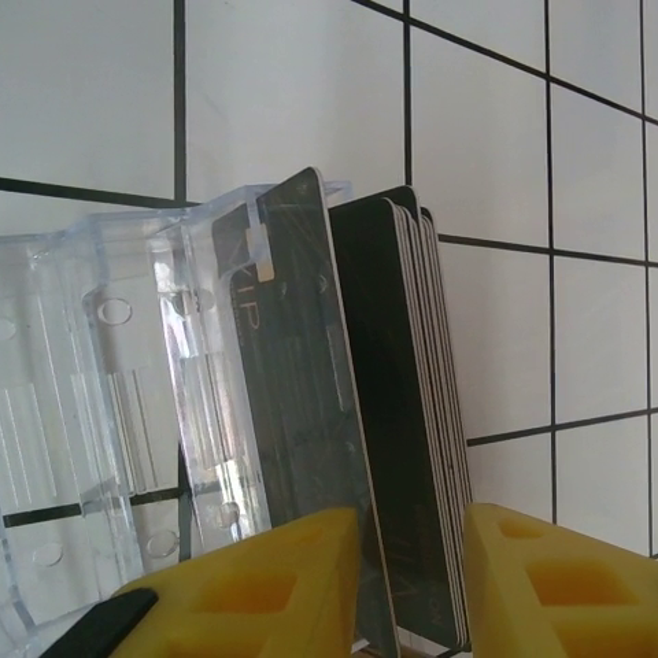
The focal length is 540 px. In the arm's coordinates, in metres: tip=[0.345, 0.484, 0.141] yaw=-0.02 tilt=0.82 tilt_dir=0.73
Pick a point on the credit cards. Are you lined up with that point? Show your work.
Credit cards: at (402, 413)
Where the gripper would land, going straight down: (372, 519)
Error right in the image ≈ 0.002 m
Error up in the image ≈ 0.021 m
Image right, in the arm's axes = (cos(yaw), sin(yaw)) = (cos(-0.02), sin(-0.02)) = (1.000, -0.020)
Image up, in the arm's axes = (-sin(yaw), cos(yaw)) = (0.020, 1.000)
Move = error right × image right + error up × image up = 0.002 × (1.000, -0.020) + 0.021 × (0.020, 1.000) = (0.002, 0.021) m
New position = tip + move = (0.345, 0.484) + (0.002, 0.021) = (0.347, 0.505) m
Distance to move = √(0.002² + 0.021²) = 0.021 m
Lined up (within 0.02 m)? 0.021 ≥ 0.02, so no
